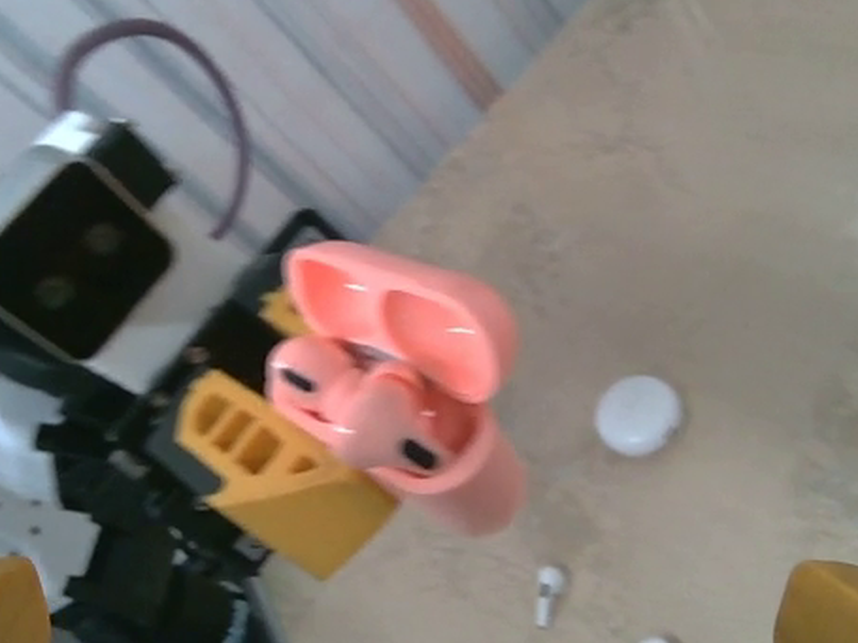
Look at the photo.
From the camera's own point of view, is the closed white case at [640, 413] toward its right or left?
A. right
B. left
Answer:
A.
Seen through the front of a slide of this image, which side holds the closed white case at [640, 413], right or left?
A. right
B. left
Answer:
A.
